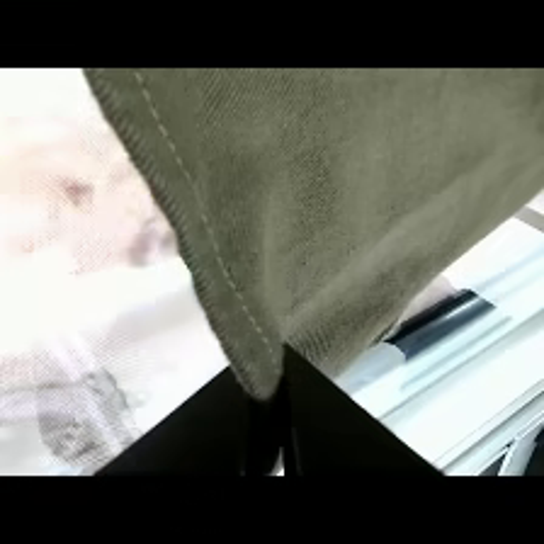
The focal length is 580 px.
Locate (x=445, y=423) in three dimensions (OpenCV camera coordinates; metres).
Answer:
(0.131, 0.097, 0.397)

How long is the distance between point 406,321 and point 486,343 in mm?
100

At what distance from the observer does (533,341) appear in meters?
0.416

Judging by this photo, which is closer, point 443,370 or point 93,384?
point 93,384

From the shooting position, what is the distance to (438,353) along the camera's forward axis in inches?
13.38

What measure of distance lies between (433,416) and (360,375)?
0.107m

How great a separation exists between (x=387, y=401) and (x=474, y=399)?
4.22 inches

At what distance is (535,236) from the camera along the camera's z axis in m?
0.333

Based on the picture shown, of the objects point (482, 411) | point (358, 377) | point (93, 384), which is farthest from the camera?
point (482, 411)

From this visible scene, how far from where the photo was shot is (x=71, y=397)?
0.622 ft

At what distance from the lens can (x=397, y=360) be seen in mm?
316

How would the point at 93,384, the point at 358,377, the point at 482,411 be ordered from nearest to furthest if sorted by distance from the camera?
1. the point at 93,384
2. the point at 358,377
3. the point at 482,411

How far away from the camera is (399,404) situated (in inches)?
13.53

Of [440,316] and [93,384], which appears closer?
[93,384]

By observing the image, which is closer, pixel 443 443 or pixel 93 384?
pixel 93 384

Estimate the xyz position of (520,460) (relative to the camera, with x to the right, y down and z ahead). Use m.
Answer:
(0.212, 0.142, 0.462)

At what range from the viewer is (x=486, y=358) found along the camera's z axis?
383 millimetres

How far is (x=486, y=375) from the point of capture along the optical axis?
39.7 cm

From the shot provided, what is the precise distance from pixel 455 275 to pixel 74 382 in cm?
20.6

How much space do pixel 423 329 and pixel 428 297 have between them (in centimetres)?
2.2

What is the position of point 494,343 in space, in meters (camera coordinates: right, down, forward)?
(0.156, 0.041, 0.379)

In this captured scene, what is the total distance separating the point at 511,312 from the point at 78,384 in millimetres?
287

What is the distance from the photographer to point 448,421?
398 mm
